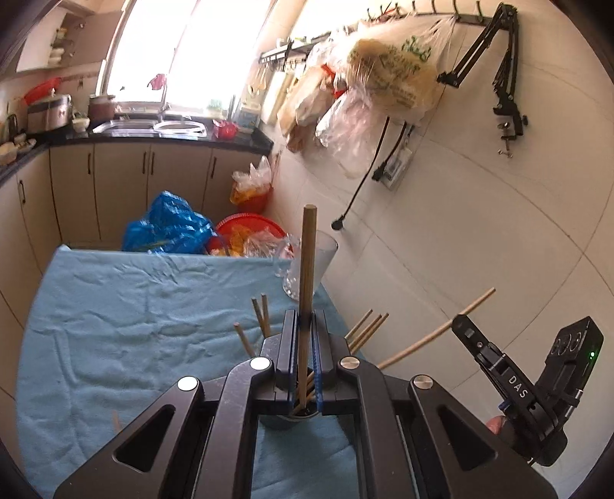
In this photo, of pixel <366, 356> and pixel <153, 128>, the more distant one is pixel <153, 128>.
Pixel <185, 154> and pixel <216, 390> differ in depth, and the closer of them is pixel <216, 390>.
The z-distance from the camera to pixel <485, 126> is 325 millimeters.
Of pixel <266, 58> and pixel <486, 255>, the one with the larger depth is pixel <266, 58>.
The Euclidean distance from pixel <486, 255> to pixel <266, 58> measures 1653 millimeters.
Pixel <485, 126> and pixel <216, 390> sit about 573 millimeters from each other.
